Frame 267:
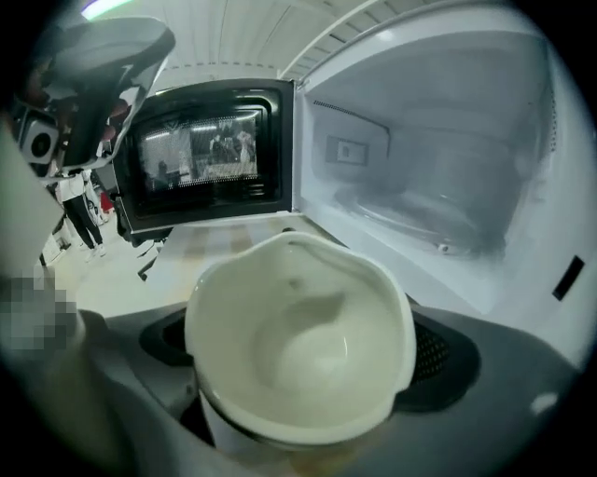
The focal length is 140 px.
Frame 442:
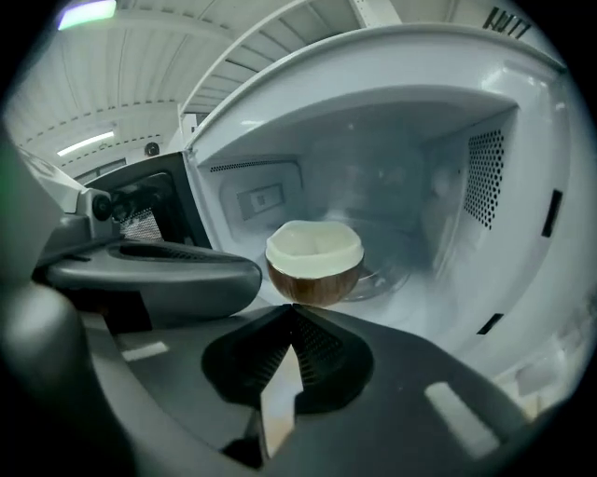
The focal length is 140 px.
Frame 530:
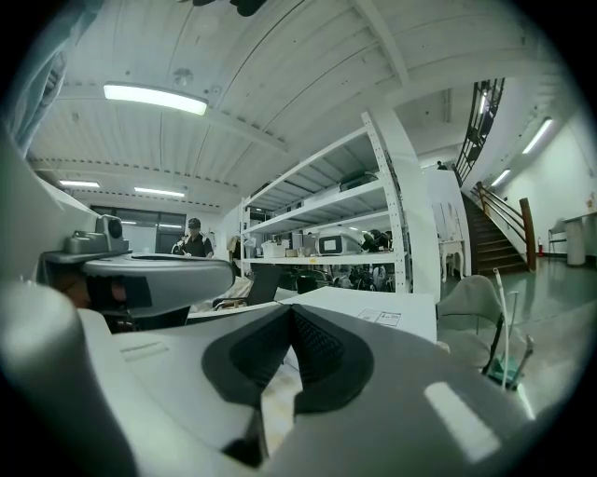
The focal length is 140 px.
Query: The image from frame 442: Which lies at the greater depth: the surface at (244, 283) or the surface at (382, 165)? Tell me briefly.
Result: The surface at (382, 165) lies farther out.
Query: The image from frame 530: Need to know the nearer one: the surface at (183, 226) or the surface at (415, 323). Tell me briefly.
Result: The surface at (415, 323), I think.
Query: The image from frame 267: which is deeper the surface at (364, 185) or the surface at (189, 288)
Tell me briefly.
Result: I'd go with the surface at (364, 185).
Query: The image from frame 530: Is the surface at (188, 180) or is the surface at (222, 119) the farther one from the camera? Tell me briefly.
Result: The more distant is the surface at (188, 180).
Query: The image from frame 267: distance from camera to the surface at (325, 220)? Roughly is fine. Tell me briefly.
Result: 8 in.
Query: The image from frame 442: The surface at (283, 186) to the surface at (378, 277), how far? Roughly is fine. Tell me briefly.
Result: 11 in
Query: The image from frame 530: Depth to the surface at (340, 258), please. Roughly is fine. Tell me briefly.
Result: That's 34 in.
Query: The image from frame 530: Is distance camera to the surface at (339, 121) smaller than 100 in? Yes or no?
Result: Yes
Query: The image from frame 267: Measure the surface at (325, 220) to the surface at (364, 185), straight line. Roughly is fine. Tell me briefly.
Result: Roughly 8 in in a straight line.
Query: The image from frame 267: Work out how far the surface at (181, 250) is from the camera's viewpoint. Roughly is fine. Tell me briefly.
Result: Close to 7 in.
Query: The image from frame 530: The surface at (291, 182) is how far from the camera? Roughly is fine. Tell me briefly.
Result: The camera is 59 in from the surface at (291, 182).
